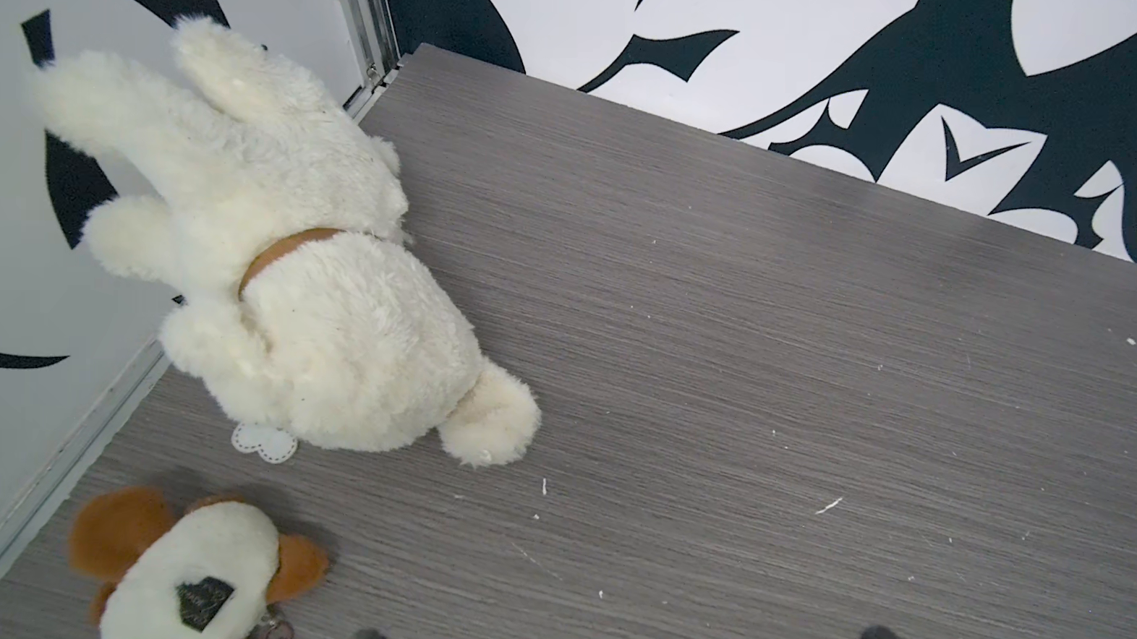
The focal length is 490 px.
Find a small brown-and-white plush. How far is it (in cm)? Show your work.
Pixel: (192, 575)
Opposite edges: (77, 519), (254, 628)
Apparent size = sqrt((254 - 77)^2 + (628 - 519)^2) = 208 px
Real size: about 9.7 cm
Depth = focal length * real size / apparent size = 490 * 9.7 / 208 = 22.9 cm
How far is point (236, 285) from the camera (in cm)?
24.7
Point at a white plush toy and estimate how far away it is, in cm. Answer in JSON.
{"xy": [317, 329], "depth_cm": 22.0}
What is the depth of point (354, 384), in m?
0.223
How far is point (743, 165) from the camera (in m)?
0.491
